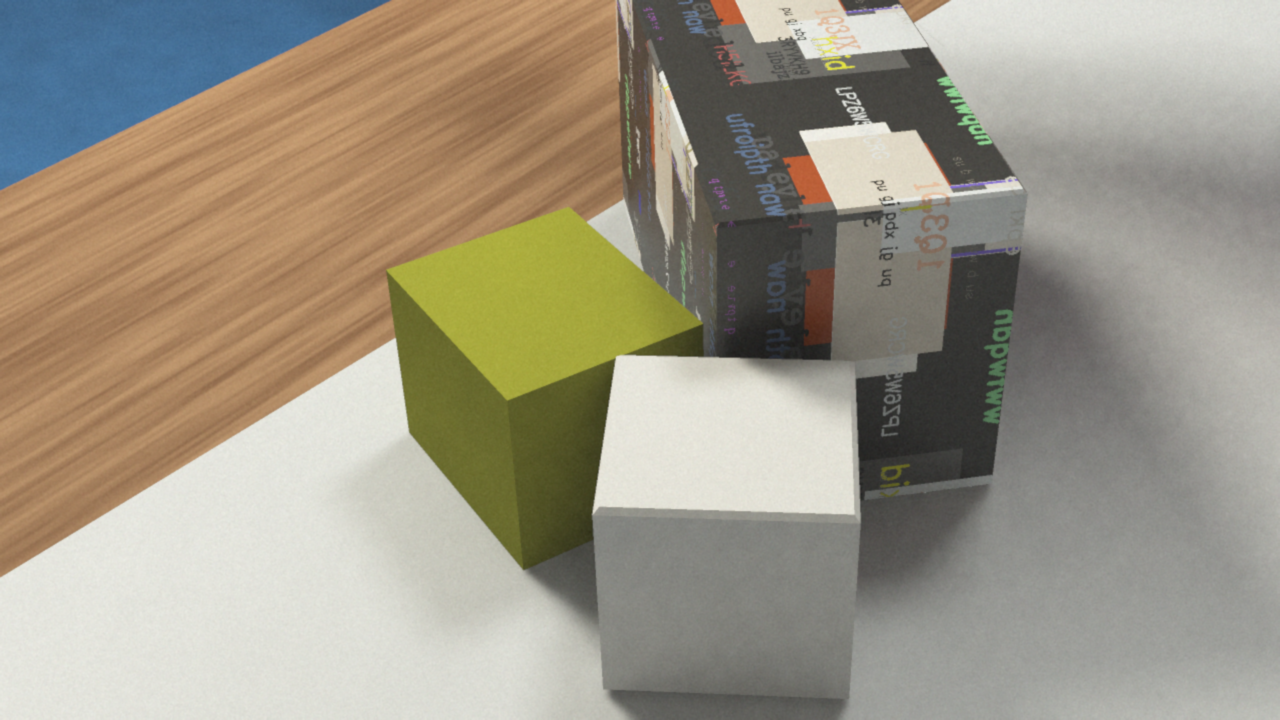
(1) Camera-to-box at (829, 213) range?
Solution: approx. 0.332 metres
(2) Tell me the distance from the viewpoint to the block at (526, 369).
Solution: approx. 0.345 metres
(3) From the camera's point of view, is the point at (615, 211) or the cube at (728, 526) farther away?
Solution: the point at (615, 211)
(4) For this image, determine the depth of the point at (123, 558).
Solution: approx. 0.372 metres
